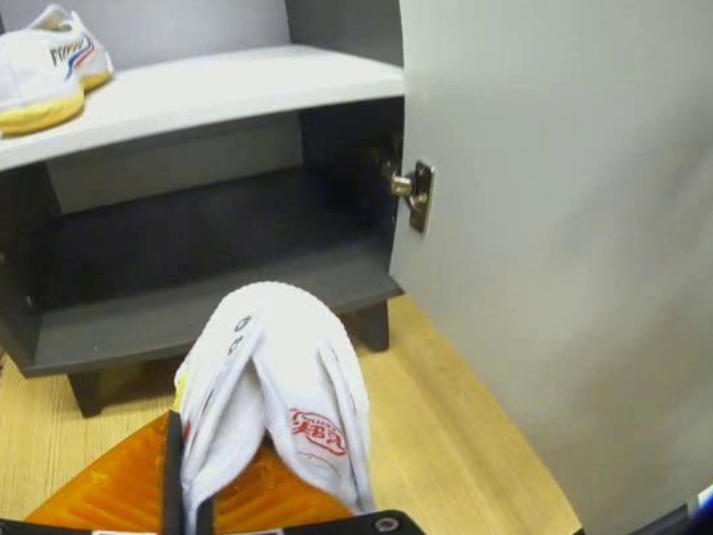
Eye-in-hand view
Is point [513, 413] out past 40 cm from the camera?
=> no
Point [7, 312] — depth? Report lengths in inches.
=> Roughly 9.1 in.
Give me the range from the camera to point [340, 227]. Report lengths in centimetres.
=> That's 43.6 cm.
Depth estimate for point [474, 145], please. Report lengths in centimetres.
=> Estimated at 25.0 cm.
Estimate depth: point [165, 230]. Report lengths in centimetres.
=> About 41.8 cm.
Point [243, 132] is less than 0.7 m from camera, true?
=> yes
